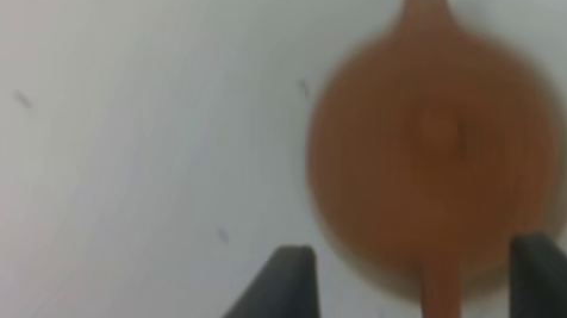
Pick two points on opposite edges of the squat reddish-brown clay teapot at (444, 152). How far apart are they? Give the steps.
Physical span ≈ 9.8 cm
Endpoints: (360, 256), (521, 59)
Span in the image = √((521 − 360)² + (256 − 59)²) = 254 px
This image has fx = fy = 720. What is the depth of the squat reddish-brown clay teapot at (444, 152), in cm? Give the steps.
Depth = focal length × physical span / span in the image = 720 × 9.8 / 254 = 27.8 cm
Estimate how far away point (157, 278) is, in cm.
28.2
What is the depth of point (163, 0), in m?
0.305
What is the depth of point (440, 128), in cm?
27.4
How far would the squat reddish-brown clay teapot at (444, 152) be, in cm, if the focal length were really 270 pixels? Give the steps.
Depth = focal length × physical span / span in the image = 270 × 9.8 / 254 = 10.4 cm
